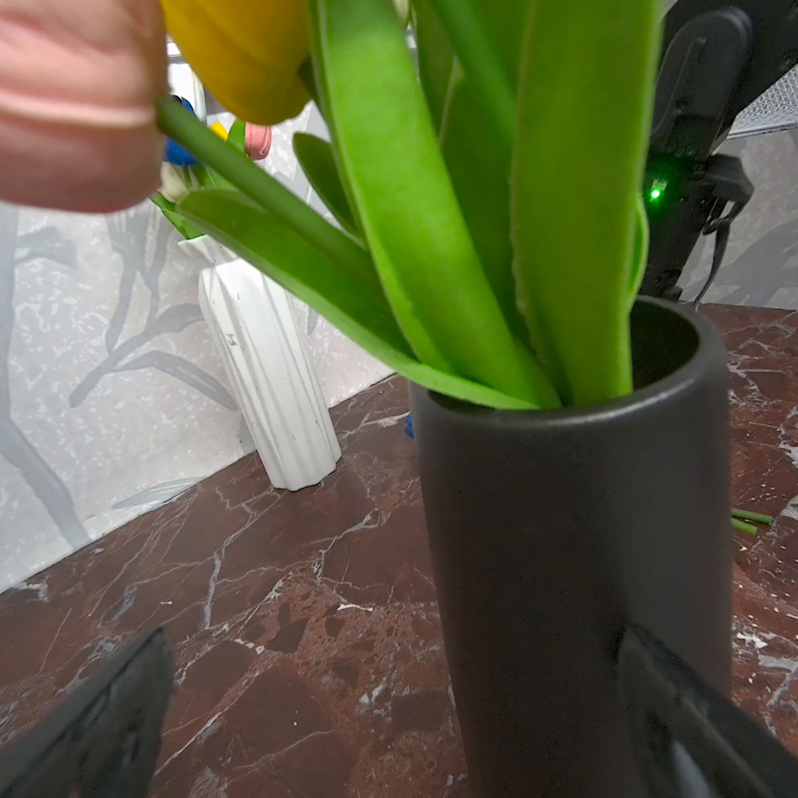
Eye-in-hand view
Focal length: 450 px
Against the black vase seen at <574, 552>, is the white ribbed vase seen at <266, 386> positioned right or left in this shot?

left

Image-space vertical direction of the white ribbed vase seen at <266, 386> relative to the black vase seen at <574, 552>: up or down?

up

If the robot picked up the black vase seen at <574, 552> and set it down at the white ribbed vase seen at <266, 386>, would the object move farther from the camera or closer to the camera?

farther

